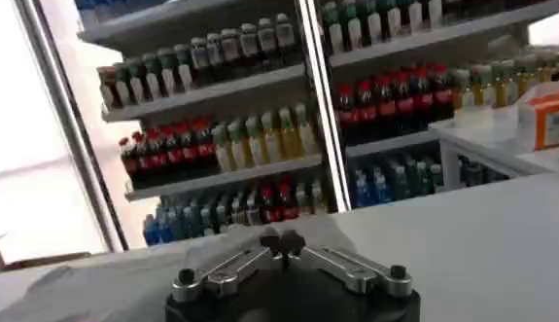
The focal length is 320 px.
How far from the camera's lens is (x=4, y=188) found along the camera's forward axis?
2.191m

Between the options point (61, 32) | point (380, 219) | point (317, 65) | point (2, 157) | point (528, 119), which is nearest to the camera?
point (380, 219)

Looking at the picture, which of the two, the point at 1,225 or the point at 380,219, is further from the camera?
the point at 1,225

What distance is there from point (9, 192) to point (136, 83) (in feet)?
5.369

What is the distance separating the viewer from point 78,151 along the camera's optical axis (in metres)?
2.067

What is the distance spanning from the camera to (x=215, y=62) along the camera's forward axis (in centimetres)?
131.2

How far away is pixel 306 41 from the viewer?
1.098m

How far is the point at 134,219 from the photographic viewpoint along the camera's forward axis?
2.146m

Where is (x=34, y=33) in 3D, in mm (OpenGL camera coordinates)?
(-1472, 763, -1919)

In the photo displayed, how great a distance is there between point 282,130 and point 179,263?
0.871 m

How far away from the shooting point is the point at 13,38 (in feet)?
6.382

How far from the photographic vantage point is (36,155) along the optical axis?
2.114 m

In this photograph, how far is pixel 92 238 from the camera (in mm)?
2226

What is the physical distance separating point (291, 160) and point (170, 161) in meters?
0.528

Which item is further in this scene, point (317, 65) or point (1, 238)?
point (1, 238)

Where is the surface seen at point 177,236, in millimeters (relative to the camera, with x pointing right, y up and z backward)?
(-461, -342, -1431)

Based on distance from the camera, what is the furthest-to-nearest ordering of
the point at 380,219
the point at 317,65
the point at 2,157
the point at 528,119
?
1. the point at 2,157
2. the point at 317,65
3. the point at 528,119
4. the point at 380,219

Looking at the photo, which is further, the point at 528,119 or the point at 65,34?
the point at 65,34

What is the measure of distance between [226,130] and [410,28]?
32.27 inches

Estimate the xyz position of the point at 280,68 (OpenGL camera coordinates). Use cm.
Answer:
(0.3, 37.0, -131.3)

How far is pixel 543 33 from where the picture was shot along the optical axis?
1419 millimetres

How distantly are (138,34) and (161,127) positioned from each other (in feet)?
1.342

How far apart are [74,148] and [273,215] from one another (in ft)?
4.979
